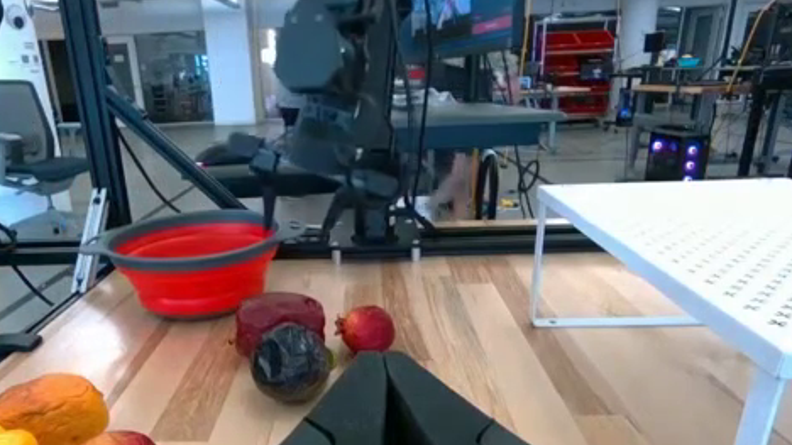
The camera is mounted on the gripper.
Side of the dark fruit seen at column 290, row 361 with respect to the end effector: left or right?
That's left.

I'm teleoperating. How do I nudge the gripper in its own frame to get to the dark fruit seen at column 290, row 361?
It's 4.0 cm left, 14.1 cm down and 26.3 cm forward in the gripper's frame.

